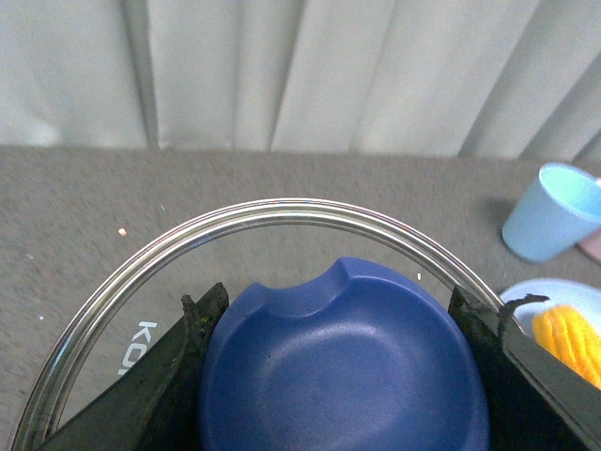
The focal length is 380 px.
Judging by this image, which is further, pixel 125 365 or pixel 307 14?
pixel 307 14

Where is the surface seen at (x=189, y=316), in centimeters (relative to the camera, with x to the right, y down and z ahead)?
(-2.4, 1.9, 8.3)

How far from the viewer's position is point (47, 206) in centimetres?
33.7

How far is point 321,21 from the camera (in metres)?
0.327

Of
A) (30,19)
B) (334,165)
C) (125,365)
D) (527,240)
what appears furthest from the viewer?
(334,165)

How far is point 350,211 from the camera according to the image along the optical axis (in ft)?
0.503

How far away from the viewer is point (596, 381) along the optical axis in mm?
263

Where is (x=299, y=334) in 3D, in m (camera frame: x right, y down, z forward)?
(0.000, 0.024, 0.087)

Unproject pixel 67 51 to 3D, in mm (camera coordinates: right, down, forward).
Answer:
(-198, -154, 316)

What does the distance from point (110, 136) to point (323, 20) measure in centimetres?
24.5

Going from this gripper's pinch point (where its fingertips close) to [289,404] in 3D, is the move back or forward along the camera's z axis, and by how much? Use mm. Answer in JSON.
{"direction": "back", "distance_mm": 21}

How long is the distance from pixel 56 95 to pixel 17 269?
167 mm

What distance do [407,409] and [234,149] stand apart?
392 millimetres

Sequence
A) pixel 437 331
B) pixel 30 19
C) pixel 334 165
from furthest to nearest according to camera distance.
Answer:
pixel 334 165
pixel 30 19
pixel 437 331

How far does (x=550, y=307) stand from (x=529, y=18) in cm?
29.5

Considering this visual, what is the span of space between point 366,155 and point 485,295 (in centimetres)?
36.1

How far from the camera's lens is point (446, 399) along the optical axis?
0.259ft

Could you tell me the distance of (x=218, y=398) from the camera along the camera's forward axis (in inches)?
2.97

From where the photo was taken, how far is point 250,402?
7.9 cm

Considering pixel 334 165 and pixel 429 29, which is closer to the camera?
pixel 429 29

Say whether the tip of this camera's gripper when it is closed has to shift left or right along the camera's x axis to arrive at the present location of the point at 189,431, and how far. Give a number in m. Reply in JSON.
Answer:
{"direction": "left", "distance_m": 0.032}

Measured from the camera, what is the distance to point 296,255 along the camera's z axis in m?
0.354

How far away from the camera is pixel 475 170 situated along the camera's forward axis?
1.654ft

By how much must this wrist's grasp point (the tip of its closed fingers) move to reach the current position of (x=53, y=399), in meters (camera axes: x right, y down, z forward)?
(-0.084, 0.032, 0.010)

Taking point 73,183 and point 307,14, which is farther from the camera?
point 73,183

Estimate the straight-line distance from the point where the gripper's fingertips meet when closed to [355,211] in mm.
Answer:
60
